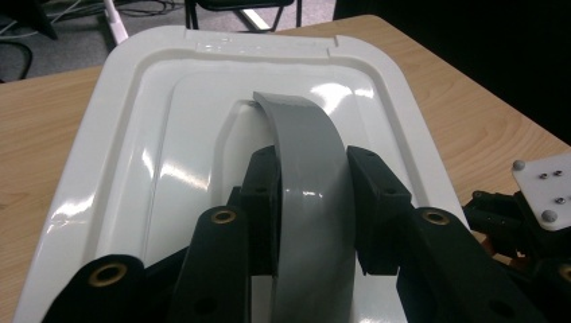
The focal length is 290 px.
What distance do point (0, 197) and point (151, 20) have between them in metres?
1.68

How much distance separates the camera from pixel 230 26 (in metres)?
1.72

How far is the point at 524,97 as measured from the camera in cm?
103.1

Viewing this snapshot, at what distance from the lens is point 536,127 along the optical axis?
0.44 m

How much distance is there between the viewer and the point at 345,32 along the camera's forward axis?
0.56 m

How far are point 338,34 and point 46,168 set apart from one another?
50.3 centimetres

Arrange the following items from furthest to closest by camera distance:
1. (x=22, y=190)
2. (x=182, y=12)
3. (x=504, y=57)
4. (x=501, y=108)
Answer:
(x=182, y=12) > (x=504, y=57) > (x=501, y=108) > (x=22, y=190)

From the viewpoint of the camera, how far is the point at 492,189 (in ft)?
1.16

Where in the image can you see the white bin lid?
(147, 167)

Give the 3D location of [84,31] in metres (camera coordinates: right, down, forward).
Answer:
(-1.061, -0.687, 1.527)

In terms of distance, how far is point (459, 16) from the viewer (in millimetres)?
1062

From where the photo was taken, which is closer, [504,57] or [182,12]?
[504,57]

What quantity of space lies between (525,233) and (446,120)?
251 millimetres

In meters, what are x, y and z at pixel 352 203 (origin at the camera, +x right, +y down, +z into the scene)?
(0.021, 0.013, 0.091)

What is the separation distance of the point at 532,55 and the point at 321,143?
1.23 metres

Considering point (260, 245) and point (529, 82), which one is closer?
point (260, 245)

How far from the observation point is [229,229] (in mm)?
66

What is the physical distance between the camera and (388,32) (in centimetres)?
57.7
